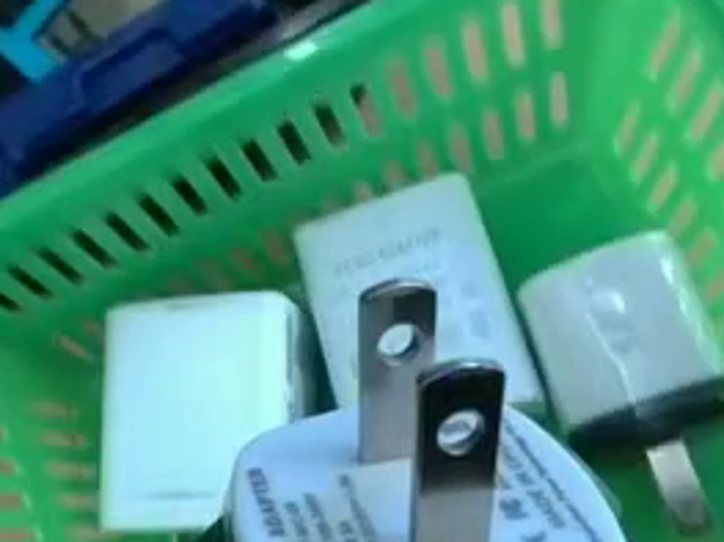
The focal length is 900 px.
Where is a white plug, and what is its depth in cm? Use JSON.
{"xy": [207, 372], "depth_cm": 16.6}
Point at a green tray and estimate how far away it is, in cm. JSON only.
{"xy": [568, 70], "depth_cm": 16.4}
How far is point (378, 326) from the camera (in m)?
0.072
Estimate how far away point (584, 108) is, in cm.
17.4
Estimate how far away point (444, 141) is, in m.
0.170
